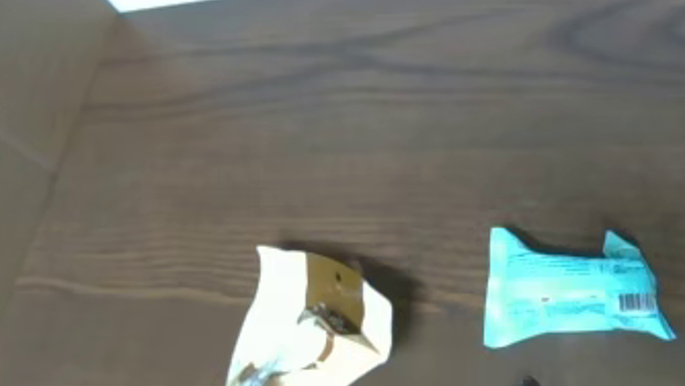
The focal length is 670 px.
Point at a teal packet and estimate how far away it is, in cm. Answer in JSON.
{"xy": [556, 292], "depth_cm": 44.2}
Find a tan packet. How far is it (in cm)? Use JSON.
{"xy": [314, 333], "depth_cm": 47.6}
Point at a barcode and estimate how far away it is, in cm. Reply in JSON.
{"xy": [634, 302], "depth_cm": 42.7}
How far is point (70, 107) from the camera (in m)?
0.727
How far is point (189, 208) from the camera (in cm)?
62.9
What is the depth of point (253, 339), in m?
0.525
